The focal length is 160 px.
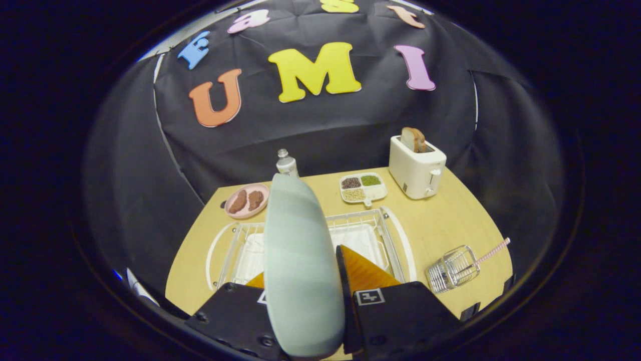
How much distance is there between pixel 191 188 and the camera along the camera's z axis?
30.32 inches

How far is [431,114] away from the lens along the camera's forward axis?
0.599 meters

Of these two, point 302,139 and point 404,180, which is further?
point 302,139

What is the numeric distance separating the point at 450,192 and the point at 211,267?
0.935 m

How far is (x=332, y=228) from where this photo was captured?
0.441 m

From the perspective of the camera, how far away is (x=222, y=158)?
0.735m

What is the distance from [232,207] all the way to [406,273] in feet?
2.120

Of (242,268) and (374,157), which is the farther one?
(374,157)

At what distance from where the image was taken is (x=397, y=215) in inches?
18.10

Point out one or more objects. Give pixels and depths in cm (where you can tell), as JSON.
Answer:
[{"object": "wooden table", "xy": [450, 220], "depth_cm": 39.5}, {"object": "white toaster", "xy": [416, 168], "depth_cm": 42.5}, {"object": "pink-handled spoon", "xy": [493, 250]}, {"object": "white wire dish rack", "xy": [385, 235]}, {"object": "clear bottle", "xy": [286, 163]}, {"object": "small wire basket", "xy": [453, 268]}]

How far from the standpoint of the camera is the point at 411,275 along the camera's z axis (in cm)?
20.3

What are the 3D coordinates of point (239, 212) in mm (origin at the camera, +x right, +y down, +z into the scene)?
(-329, 124, 549)

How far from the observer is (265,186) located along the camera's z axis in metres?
0.661

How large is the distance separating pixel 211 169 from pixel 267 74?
0.666 m

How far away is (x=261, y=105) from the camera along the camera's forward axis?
1.952ft

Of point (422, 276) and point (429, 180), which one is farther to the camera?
point (429, 180)

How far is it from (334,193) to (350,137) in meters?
0.319

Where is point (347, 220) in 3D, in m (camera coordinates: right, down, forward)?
(0.064, 0.121, 0.459)
